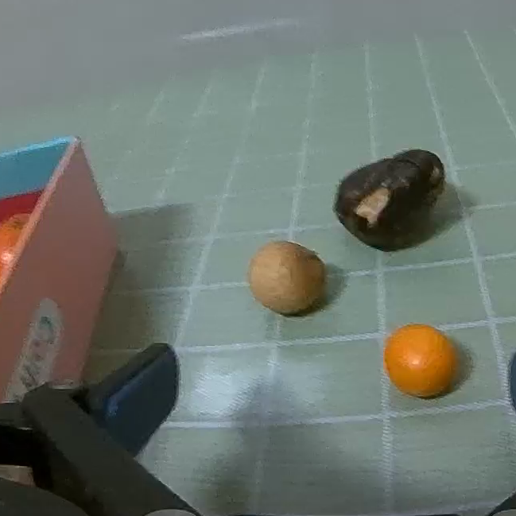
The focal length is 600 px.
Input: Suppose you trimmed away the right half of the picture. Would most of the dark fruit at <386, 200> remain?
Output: no
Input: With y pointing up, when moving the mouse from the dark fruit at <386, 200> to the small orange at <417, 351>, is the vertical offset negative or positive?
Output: negative
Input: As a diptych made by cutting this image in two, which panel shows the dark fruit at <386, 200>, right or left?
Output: right
